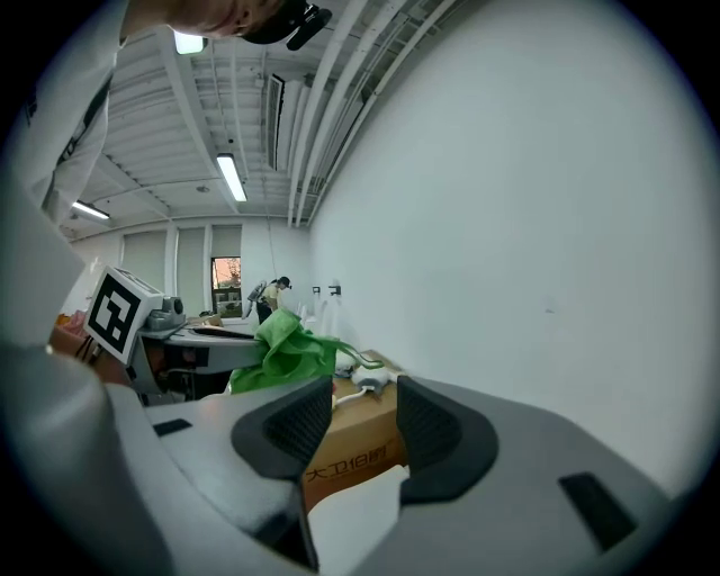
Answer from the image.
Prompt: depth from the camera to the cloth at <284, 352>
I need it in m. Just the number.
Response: 0.154

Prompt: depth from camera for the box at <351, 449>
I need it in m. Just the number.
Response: 0.504

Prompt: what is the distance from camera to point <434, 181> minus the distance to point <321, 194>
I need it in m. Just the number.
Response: -1.678

